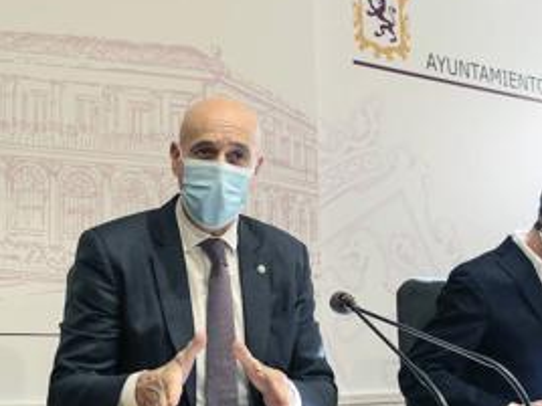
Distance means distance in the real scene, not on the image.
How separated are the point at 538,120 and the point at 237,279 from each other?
2981 millimetres

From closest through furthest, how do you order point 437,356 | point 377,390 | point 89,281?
1. point 89,281
2. point 437,356
3. point 377,390

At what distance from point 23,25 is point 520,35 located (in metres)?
2.71

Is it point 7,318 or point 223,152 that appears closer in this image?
point 223,152

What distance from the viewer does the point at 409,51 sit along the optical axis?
13.5ft

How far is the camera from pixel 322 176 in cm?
369

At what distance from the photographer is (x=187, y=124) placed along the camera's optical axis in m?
2.14

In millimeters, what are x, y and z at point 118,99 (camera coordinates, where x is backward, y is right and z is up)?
(-3043, -539, 366)

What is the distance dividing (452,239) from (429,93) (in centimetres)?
68

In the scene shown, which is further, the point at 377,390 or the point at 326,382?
the point at 377,390

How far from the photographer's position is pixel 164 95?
3.17 metres

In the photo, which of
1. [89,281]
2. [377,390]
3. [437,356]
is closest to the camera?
[89,281]

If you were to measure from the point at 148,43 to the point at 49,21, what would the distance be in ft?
1.30

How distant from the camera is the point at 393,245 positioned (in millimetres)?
3925

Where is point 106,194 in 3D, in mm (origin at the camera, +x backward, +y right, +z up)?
(-2987, -573, 29)

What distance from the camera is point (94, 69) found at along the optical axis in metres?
2.99

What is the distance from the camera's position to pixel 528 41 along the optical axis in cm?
464

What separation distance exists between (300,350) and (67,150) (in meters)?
1.22

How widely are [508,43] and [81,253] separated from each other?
10.3 feet

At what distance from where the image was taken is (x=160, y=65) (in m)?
3.18

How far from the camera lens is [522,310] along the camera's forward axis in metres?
2.67

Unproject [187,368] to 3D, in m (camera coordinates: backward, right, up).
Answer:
(-1.59, -0.15, -0.30)

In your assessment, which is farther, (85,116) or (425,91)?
(425,91)
